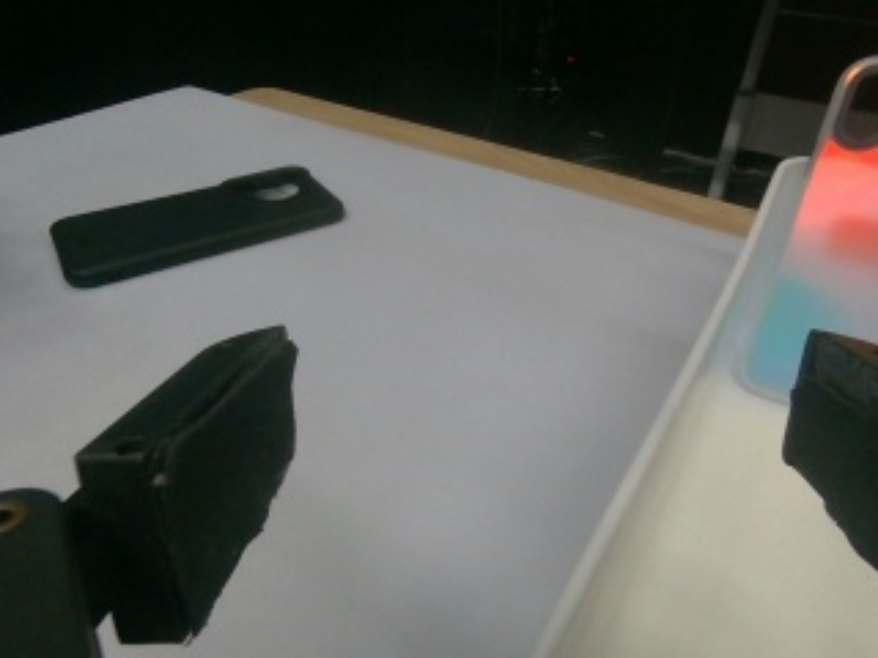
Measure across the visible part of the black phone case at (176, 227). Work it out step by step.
True size ≈ 16.0 cm
Edge pixels: (59, 257), (328, 190)
Apparent size = √((328 − 59)² + (257 − 190)²) = 277 px
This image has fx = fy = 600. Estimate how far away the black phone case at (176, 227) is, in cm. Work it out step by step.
Distance from the camera = focal length × true size ÷ apparent size = 600 × 16.0 ÷ 277 = 34.7 cm
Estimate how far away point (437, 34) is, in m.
1.548
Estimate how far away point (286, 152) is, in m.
0.486
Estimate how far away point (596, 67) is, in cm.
199.4
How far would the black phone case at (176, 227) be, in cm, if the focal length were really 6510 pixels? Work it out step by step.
Distance from the camera = focal length × true size ÷ apparent size = 6510 × 16.0 ÷ 277 = 376.0 cm
